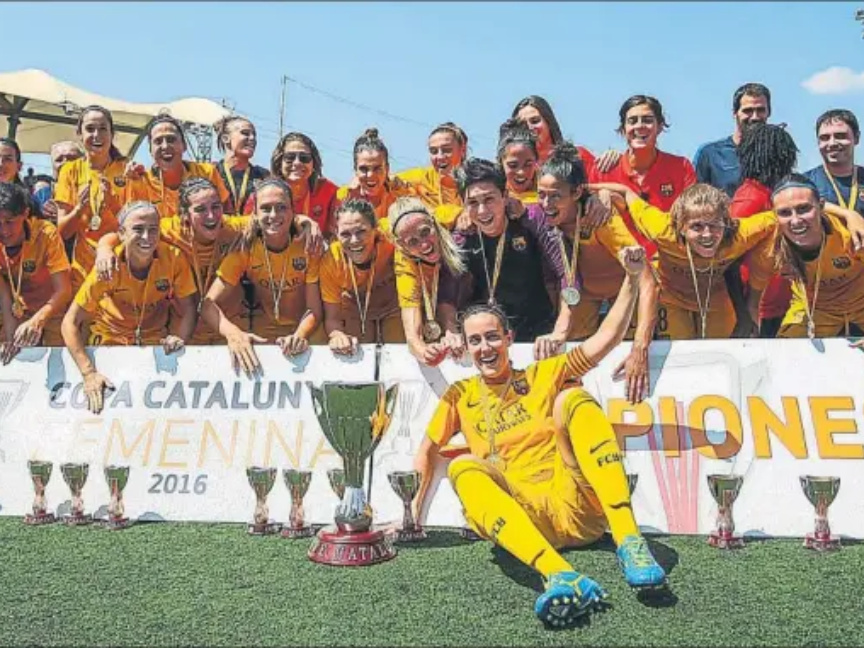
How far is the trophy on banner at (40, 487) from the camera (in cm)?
426.2
